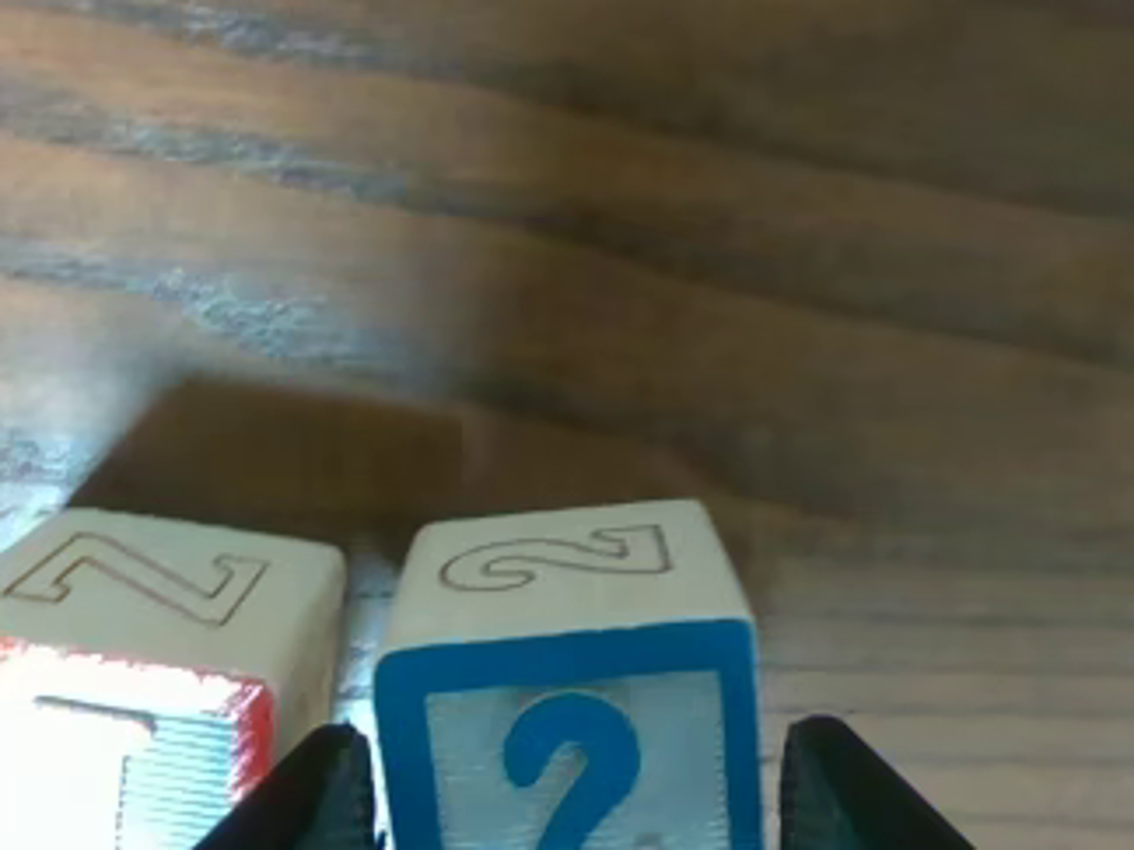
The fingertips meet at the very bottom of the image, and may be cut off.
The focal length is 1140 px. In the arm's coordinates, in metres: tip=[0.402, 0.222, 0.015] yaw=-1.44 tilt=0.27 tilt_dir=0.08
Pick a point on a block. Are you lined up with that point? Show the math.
Block: at (568, 673)
Where the gripper would land: (561, 810)
Error right in the image ~ 0.001 m
Error up in the image ~ 0.015 m
Image right, in the arm's axes = (cos(yaw), sin(yaw)) = (cos(-1.44), sin(-1.44)) = (0.130, -0.991)
Image up, in the arm's axes = (-sin(yaw), cos(yaw)) = (0.991, 0.130)
Move = error right * image right + error up * image up = 0.001 * (0.130, -0.991) + 0.015 * (0.991, 0.130) = (0.015, 0.001) m
New position = tip + move = (0.402, 0.222) + (0.015, 0.001) = (0.417, 0.223) m
Distance to move = sqrt(0.015**2 + 0.001**2) = 0.015 m
Lined up (within 0.02 m)? 0.015 < 0.02, so yes
